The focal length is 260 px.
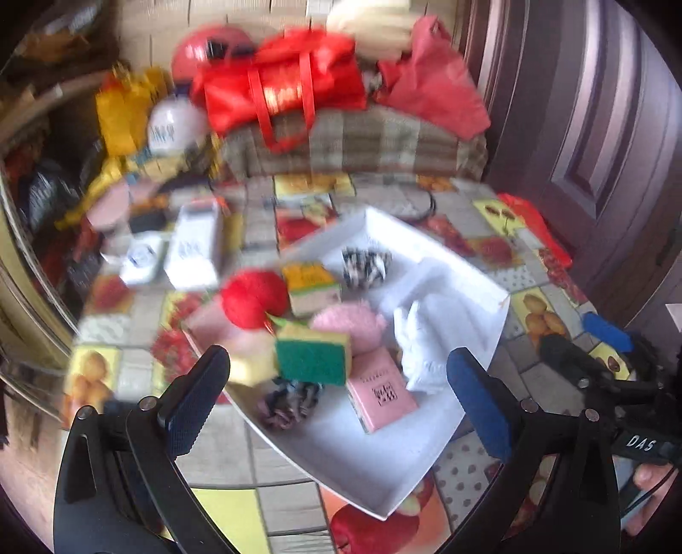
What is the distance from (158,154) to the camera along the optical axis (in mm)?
547

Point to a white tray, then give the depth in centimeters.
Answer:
(375, 477), 18.2 centimeters

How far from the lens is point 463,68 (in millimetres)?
470

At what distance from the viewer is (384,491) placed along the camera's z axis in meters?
0.172

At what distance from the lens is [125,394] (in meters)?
0.196

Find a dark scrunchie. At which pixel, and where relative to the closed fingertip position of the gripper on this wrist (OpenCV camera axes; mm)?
(290,403), offset (-38, 67, 65)

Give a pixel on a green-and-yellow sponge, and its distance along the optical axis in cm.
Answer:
(313, 356), 20.0 cm

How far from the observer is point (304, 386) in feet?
0.686

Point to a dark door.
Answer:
(597, 128)

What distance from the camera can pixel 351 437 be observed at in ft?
0.680

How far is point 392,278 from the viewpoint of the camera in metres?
0.346

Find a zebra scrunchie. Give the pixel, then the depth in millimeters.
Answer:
(367, 262), 311 millimeters

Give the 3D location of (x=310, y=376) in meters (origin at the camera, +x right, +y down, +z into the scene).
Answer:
(-0.023, 0.081, 0.206)

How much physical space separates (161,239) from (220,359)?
1.145 ft

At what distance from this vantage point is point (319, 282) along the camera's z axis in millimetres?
264

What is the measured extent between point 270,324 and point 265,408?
0.074 m

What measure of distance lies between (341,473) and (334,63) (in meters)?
0.697

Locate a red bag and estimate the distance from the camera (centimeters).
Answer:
(281, 89), 45.3 centimeters

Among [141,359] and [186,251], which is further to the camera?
[186,251]

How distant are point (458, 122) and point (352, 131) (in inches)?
11.07

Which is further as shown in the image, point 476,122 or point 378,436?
point 476,122

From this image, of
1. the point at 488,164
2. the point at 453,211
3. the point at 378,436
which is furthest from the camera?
the point at 488,164

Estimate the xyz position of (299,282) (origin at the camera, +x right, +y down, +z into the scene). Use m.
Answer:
(-0.039, 0.004, 0.265)
